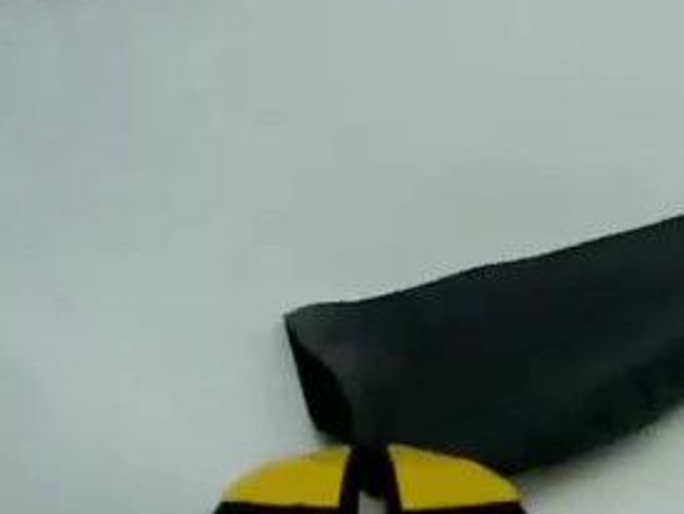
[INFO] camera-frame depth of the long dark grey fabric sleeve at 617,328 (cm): 16.1
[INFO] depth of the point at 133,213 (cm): 25.0
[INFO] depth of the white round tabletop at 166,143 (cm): 30.1
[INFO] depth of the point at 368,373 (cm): 16.0
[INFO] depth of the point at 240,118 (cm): 31.7
